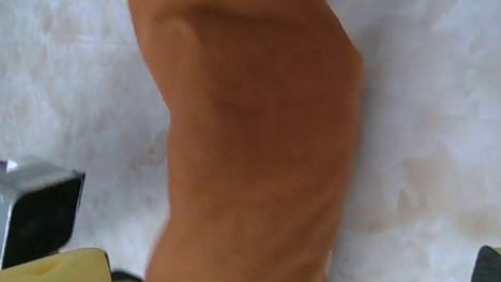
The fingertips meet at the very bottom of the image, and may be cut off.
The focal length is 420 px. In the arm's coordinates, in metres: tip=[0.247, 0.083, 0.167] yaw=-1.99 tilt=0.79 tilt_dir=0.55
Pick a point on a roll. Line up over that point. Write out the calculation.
Roll: pixel (253, 169)
Where the gripper would land: (486, 168)
Offset right in the image ≈ -0.061 m
Offset up in the image ≈ 0.008 m
Image right, in the arm's axes = (cos(yaw), sin(yaw)) = (cos(-1.99), sin(-1.99)) = (-0.407, -0.913)
Image up, in the arm's axes = (-sin(yaw), cos(yaw)) = (0.913, -0.407)
Move = offset right × image right + offset up × image up = -0.061 × (-0.407, -0.913) + 0.008 × (0.913, -0.407) = (0.032, 0.052) m
New position = tip + move = (0.247, 0.083) + (0.032, 0.052) = (0.279, 0.135) m
Distance to move = √(0.032² + 0.052²) = 0.061 m
Lined up before moving (within 0.02 m)? 0.061 ≥ 0.02, so no
